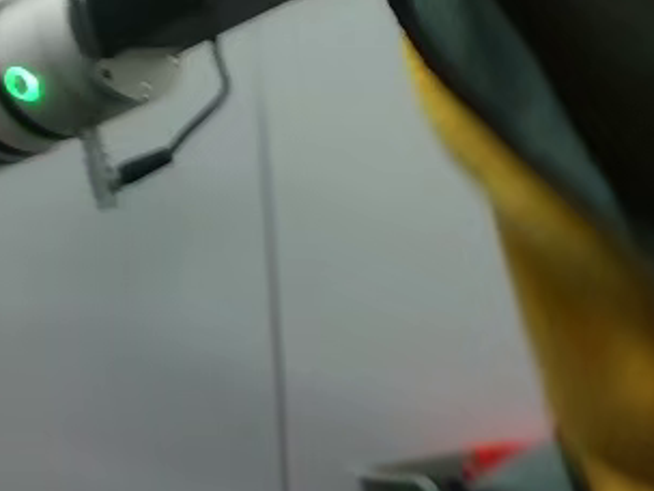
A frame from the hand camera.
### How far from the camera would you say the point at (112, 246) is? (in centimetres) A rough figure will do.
75 cm

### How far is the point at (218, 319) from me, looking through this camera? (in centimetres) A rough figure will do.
77 cm

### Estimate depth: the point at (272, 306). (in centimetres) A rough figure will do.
78 cm

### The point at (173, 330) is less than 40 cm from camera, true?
no

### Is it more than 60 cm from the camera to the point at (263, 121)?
yes

